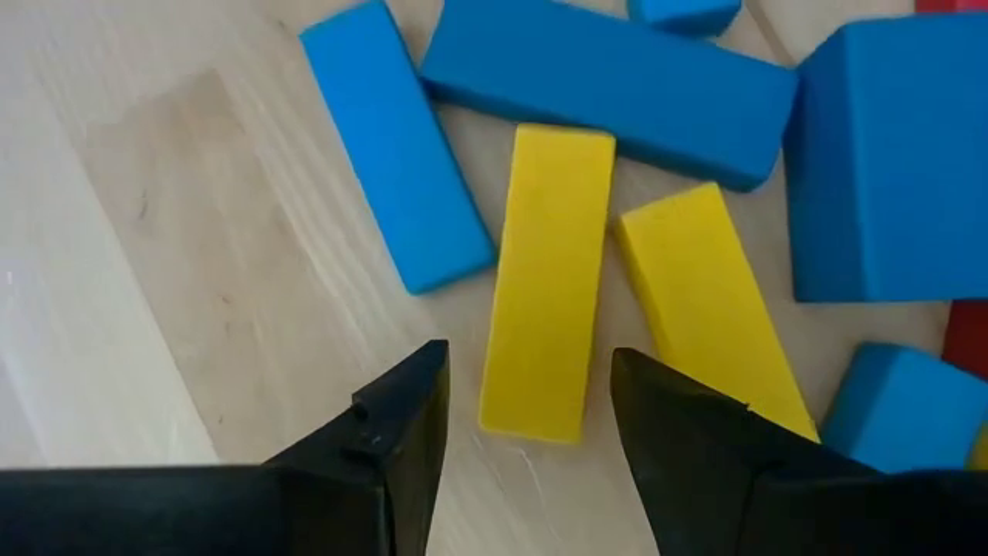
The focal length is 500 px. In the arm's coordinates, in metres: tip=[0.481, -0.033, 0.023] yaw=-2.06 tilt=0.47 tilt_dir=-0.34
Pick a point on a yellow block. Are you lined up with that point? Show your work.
Yellow block: pixel (536, 368)
Where the gripper would land: (544, 369)
Error right in the picture ≈ -0.002 m
Error up in the picture ≈ 0.000 m
Picture right, in the arm's axes = (cos(yaw), sin(yaw)) = (cos(-2.06), sin(-2.06)) = (-0.470, -0.883)
Picture up, in the arm's axes = (-sin(yaw), cos(yaw)) = (0.883, -0.470)
Move = error right × picture right + error up × picture up = -0.002 × (-0.470, -0.883) + 0.000 × (0.883, -0.470) = (0.001, 0.002) m
Goal = tip + move = (0.481, -0.033) + (0.001, 0.002) = (0.482, -0.031) m
Length of the move = √(0.001² + 0.002²) = 0.002 m
Lined up (within 0.02 m)? 0.002 < 0.02, so yes
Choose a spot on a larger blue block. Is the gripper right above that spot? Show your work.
Larger blue block: pixel (886, 138)
Where the gripper would land: (544, 369)
Error right in the picture ≈ 0.071 m
Error up in the picture ≈ 0.047 m
Picture right, in the arm's axes = (cos(yaw), sin(yaw)) = (cos(-2.06), sin(-2.06)) = (-0.470, -0.883)
Picture up, in the arm's axes = (-sin(yaw), cos(yaw)) = (0.883, -0.470)
Move = error right × picture right + error up × picture up = 0.071 × (-0.470, -0.883) + 0.047 × (0.883, -0.470) = (0.008, -0.085) m
Goal = tip + move = (0.481, -0.033) + (0.008, -0.085) = (0.489, -0.118) m
Length of the move = √(0.008² + (-0.085)²) = 0.085 m
Lined up (within 0.02 m)? 0.085 ≥ 0.02, so no
